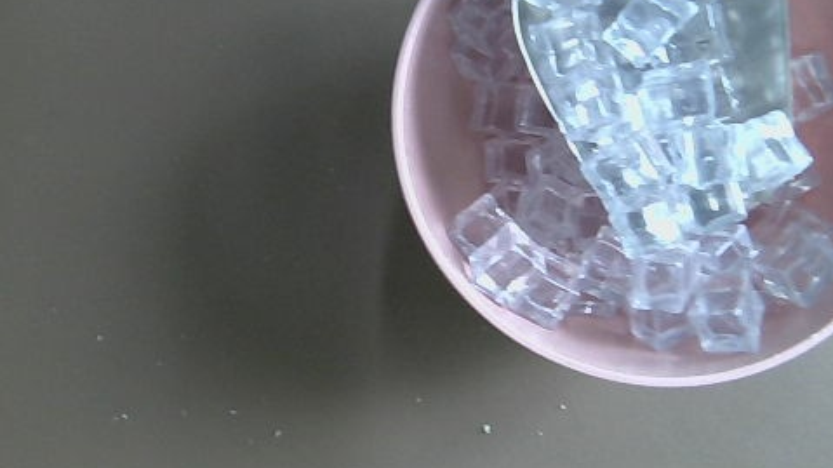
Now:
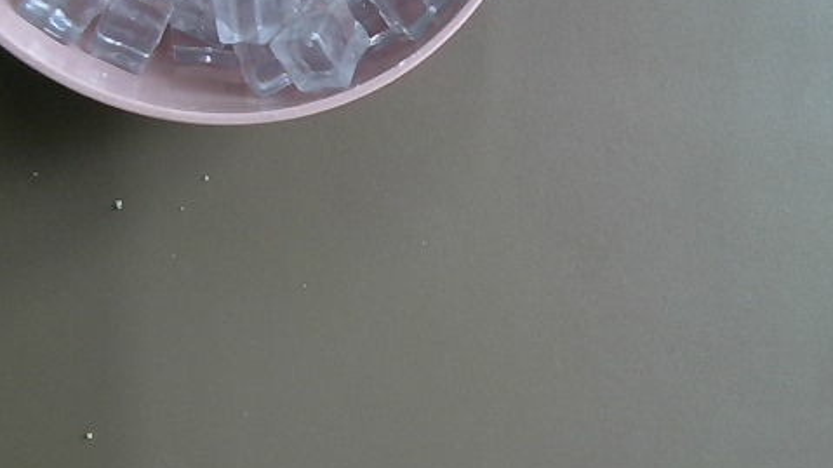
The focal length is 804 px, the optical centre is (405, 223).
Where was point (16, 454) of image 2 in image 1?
out of view
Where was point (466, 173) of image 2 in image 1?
[799, 407]
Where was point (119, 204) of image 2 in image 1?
[487, 429]
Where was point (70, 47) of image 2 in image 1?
[509, 309]
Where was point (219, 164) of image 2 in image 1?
[575, 393]
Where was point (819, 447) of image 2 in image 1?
out of view
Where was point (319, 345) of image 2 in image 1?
out of view
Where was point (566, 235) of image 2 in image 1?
out of view
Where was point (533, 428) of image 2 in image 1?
out of view
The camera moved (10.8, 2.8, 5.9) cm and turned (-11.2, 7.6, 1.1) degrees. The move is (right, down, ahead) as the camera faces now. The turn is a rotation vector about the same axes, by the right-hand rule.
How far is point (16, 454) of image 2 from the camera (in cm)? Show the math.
Match in image 1: out of view, so can't triangulate
Depth ≈ 33.9 cm
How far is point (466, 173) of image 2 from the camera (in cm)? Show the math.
Match in image 1: (799, 407)
Lens distortion: small
Without the rotation = (799, 407) rotated by (11.2, -7.6, -1.1) degrees = (668, 235)
Disparity in x = 668 − 466 = 202 px
Pixels from centre = 668 − 405 = 263 px
Depth = (focal length × move right − pixels from centre × move ahead) ÷ disparity = (804 × 10.8 − 263 × 5.9) ÷ 202 = (8683.2 − 1551.7) ÷ 202 = 7131.5 ÷ 202 = 35.3 cm
